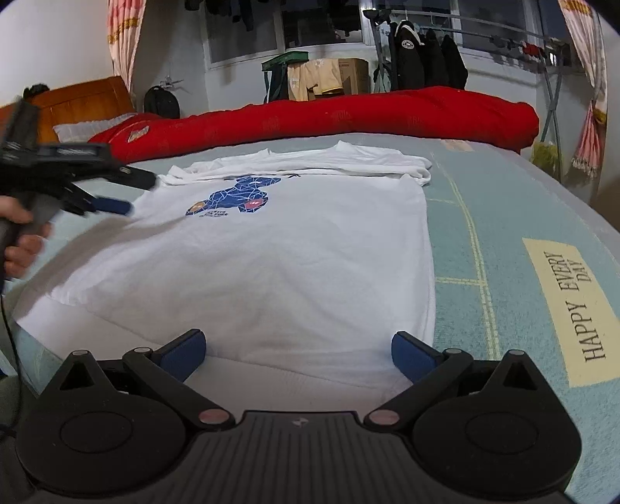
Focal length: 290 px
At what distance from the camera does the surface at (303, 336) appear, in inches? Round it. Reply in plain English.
6 inches, roughly.
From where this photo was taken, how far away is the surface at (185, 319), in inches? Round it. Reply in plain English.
About 7 inches.
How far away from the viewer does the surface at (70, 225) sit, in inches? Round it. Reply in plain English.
The camera is 15 inches from the surface at (70, 225).
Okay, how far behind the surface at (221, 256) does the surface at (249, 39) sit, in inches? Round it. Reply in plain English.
Depth difference is 66 inches.
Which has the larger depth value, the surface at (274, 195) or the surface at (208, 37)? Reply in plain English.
I think the surface at (208, 37).
